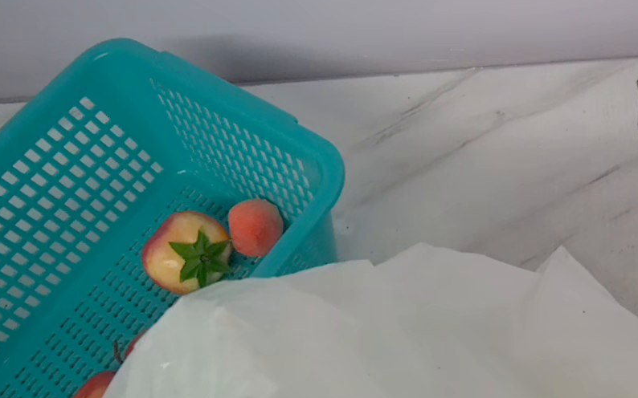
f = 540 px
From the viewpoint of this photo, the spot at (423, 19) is 49.2 centimetres away.
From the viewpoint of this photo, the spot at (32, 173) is 48.6 centimetres away.
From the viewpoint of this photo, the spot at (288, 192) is 42.6 centimetres away.
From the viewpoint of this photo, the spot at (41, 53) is 66.3 centimetres away.
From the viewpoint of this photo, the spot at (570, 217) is 37.7 centimetres away.
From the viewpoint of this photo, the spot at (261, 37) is 56.0 centimetres away.
